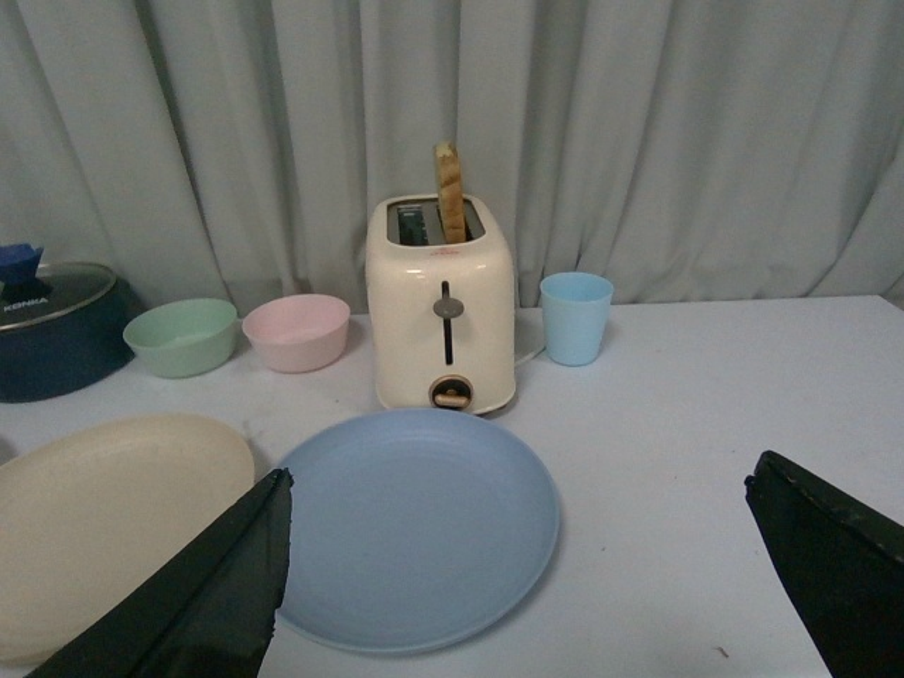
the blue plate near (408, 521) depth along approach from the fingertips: 228 mm
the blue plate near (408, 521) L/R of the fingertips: left
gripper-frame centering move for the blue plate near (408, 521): left 42 mm and down 261 mm
